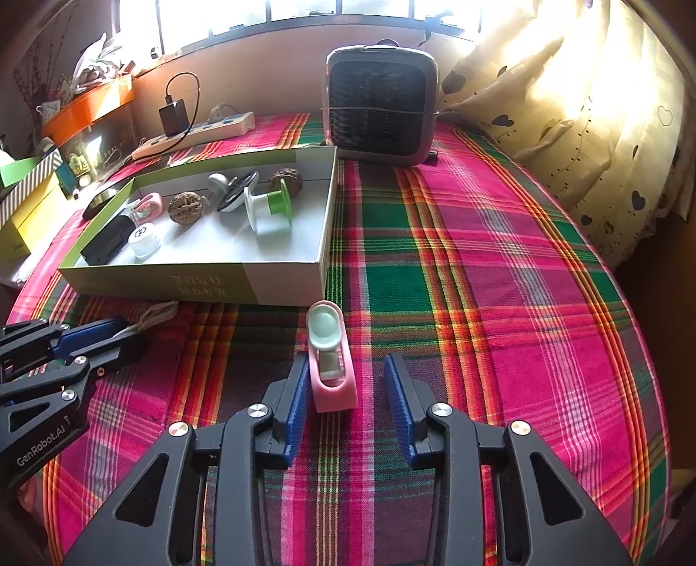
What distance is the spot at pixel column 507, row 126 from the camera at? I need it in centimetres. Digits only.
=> 37.9
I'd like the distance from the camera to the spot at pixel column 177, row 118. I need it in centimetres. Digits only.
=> 33.5
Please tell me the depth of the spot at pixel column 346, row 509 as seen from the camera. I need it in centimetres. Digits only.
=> 8.5
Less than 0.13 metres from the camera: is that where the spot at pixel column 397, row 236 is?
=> no
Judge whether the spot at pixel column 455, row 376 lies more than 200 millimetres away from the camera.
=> no
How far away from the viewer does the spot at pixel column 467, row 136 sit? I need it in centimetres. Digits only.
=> 37.6
